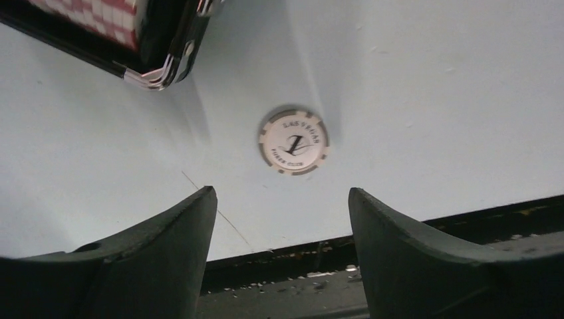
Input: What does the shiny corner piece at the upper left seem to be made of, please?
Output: Silvery metal.
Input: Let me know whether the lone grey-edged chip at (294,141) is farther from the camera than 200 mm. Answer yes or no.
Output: no
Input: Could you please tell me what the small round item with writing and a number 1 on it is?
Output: It is a poker chip.
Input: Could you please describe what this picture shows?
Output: A pale poker chip lies on a white surface between two black gripper fingers, with part of a dark-edged case holding red and white items at the upper left.
